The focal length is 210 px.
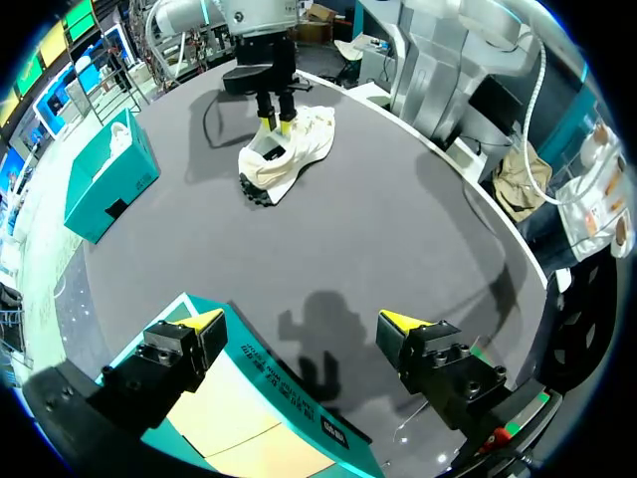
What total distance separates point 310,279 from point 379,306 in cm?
12.8

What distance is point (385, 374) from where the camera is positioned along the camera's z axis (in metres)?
0.286

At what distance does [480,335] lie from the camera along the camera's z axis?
0.979 ft

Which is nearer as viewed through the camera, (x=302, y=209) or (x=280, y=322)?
(x=280, y=322)

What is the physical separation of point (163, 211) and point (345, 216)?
16.09 inches

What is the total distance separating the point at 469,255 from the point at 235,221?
497mm

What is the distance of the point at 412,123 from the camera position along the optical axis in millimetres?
723

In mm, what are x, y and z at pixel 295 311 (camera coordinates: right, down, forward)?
(-27, 119, 330)

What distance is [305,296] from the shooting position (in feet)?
1.111

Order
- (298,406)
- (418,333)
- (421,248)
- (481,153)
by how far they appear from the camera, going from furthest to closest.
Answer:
(481,153)
(421,248)
(298,406)
(418,333)

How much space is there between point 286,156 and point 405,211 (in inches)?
10.20

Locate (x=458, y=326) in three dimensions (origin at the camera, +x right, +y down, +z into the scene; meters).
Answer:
(0.286, 0.171, 0.310)

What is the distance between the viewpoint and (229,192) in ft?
1.360

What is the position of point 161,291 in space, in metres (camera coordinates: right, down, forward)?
(-0.298, 0.105, 0.333)

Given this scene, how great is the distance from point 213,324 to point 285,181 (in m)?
0.345

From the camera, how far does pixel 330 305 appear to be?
1.093 feet

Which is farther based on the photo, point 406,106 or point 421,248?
point 406,106

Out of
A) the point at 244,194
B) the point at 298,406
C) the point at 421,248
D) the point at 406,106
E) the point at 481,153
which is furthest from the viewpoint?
the point at 481,153

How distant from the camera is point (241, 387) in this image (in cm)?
27.0

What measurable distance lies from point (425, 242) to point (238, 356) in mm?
375

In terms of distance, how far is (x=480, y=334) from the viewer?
0.981ft

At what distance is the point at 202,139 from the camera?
0.485m

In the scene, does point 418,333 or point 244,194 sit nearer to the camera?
point 418,333
